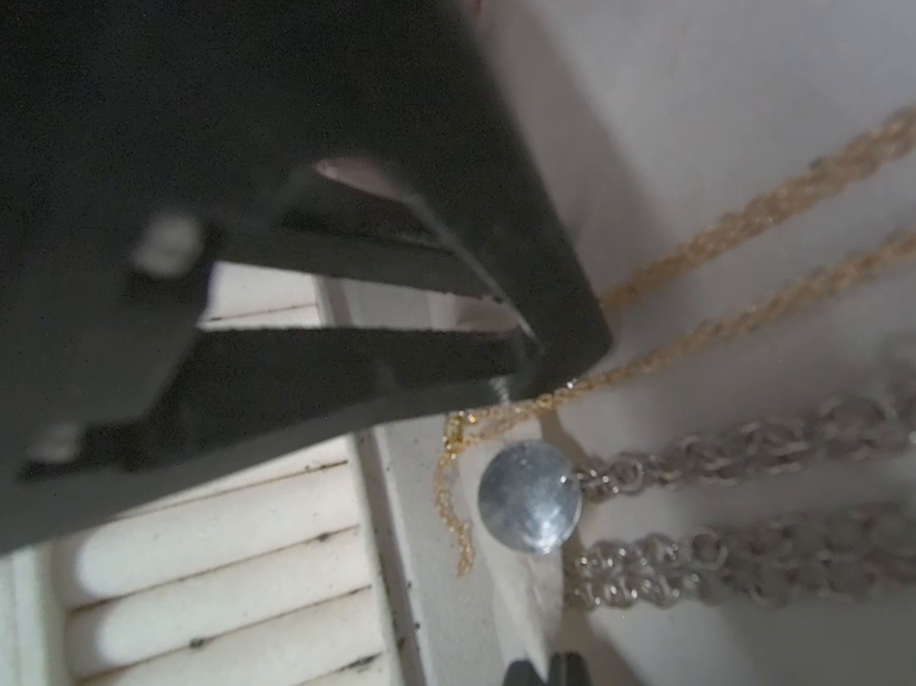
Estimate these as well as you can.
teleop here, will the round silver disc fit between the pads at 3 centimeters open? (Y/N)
Y
